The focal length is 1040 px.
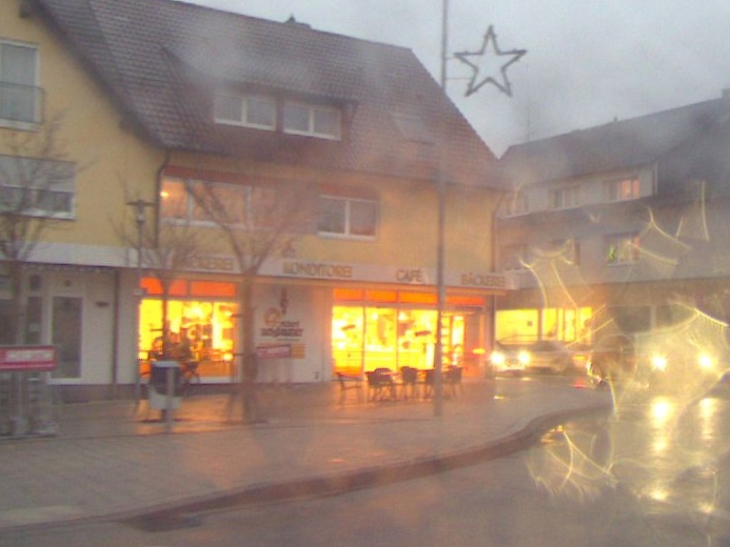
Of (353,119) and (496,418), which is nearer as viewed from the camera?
(496,418)

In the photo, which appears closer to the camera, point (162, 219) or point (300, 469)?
point (300, 469)

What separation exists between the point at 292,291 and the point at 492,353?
38.9 ft

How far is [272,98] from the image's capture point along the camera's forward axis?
31.0m

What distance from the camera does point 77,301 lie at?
89.3ft

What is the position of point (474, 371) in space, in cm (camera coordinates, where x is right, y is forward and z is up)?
(360, 3332, -306)

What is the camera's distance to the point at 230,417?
16492 mm

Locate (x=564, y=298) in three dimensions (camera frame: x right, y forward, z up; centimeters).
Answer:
(979, 5012, -118)

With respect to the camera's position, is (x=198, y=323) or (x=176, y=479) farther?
(x=198, y=323)

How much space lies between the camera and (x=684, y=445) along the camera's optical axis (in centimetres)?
1203

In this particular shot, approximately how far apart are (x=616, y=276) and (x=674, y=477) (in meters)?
36.6

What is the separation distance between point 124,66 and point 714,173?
81.6 feet

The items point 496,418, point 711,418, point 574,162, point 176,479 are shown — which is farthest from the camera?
point 574,162

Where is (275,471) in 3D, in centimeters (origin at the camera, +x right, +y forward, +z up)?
(-79, 936, -173)

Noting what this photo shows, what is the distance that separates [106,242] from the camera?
86.5 feet

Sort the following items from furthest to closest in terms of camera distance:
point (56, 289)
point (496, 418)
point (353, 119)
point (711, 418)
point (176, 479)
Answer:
point (353, 119)
point (56, 289)
point (711, 418)
point (496, 418)
point (176, 479)

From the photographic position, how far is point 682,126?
47.0m

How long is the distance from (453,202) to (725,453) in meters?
22.7

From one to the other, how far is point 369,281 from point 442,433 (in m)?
19.2

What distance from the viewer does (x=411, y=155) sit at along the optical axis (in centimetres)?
3259

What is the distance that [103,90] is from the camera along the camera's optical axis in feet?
90.8

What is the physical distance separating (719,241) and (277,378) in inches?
841

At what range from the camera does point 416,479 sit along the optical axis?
32.1ft
